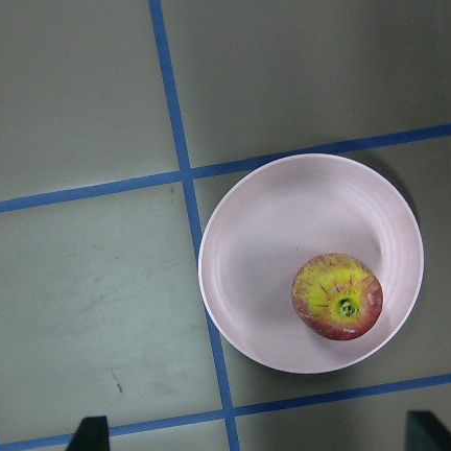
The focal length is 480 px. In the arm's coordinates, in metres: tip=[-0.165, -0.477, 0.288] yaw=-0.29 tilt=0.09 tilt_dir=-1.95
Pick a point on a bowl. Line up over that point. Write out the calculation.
Bowl: at (300, 208)
Where the gripper would land: (231, 254)
Gap right in the picture ≈ 0.063 m
Gap up in the picture ≈ 0.042 m
Picture right, in the arm's axes = (cos(yaw), sin(yaw)) = (cos(-0.29), sin(-0.29)) = (0.958, -0.286)
Picture up, in the arm's axes = (-sin(yaw), cos(yaw)) = (0.286, 0.958)
Move = gap right × picture right + gap up × picture up = 0.063 × (0.958, -0.286) + 0.042 × (0.286, 0.958) = (0.072, 0.022) m
New position = tip + move = (-0.165, -0.477) + (0.072, 0.022) = (-0.093, -0.455) m
Distance to move = √(0.072² + 0.022²) = 0.075 m
Lined up already (within 0.02 m)? 0.075 ≥ 0.02, so no
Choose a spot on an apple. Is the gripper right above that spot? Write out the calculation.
Apple: at (336, 291)
Where the gripper would land: (231, 254)
Gap right in the picture ≈ 0.081 m
Gap up in the picture ≈ -0.017 m
Picture right, in the arm's axes = (cos(yaw), sin(yaw)) = (cos(-0.29), sin(-0.29)) = (0.958, -0.286)
Picture up, in the arm's axes = (-sin(yaw), cos(yaw)) = (0.286, 0.958)
Move = gap right × picture right + gap up × picture up = 0.081 × (0.958, -0.286) + (-0.017) × (0.286, 0.958) = (0.073, -0.039) m
New position = tip + move = (-0.165, -0.477) + (0.073, -0.039) = (-0.092, -0.516) m
Distance to move = √(0.073² + (-0.039)²) = 0.083 m
Lined up (within 0.02 m)? 0.083 ≥ 0.02, so no
